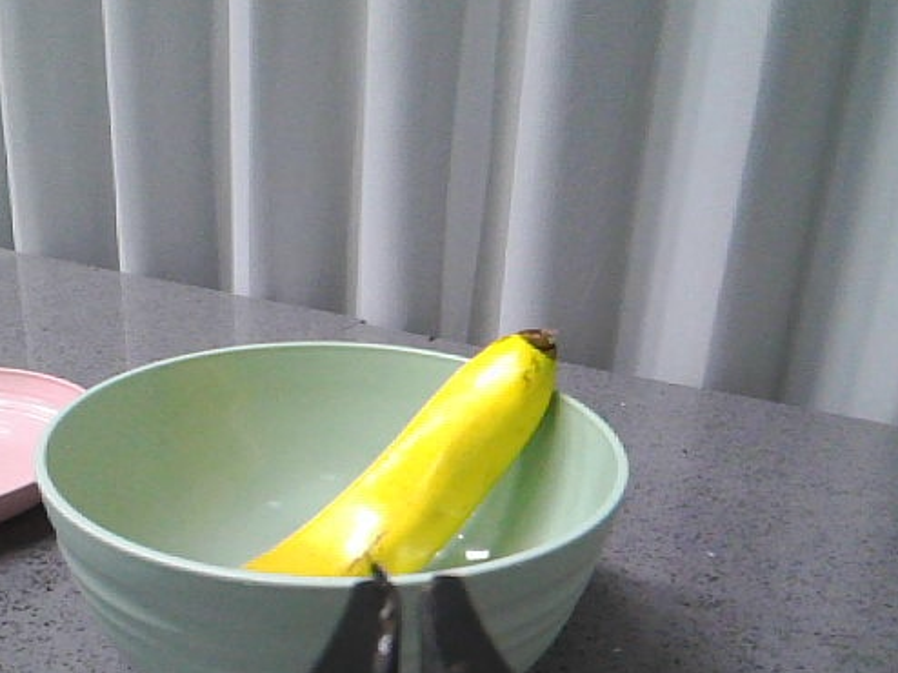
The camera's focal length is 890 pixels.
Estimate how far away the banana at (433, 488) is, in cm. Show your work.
Physical size: about 4.1 cm
Endpoints: (392, 442), (464, 521)
Apparent size = sqrt((464 - 392)^2 + (521 - 442)^2) = 107 px
Depth = focal length * physical size / apparent size = 890 * 4.1 / 107 = 34.1 cm
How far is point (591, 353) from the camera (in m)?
0.728
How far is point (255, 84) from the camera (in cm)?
76.6
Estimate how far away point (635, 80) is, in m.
0.646
